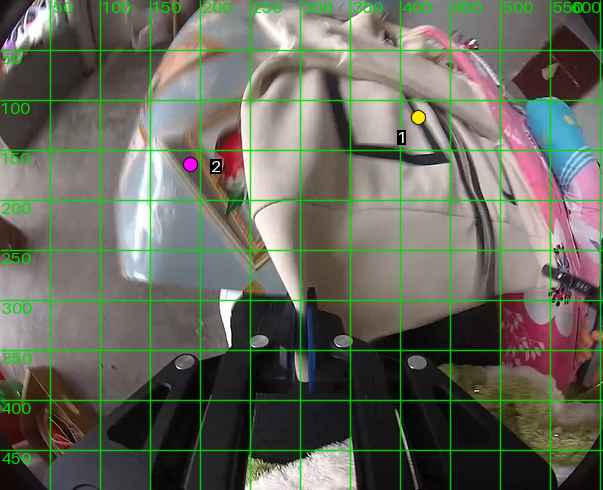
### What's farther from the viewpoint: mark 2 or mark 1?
mark 1

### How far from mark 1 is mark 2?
24.2 cm

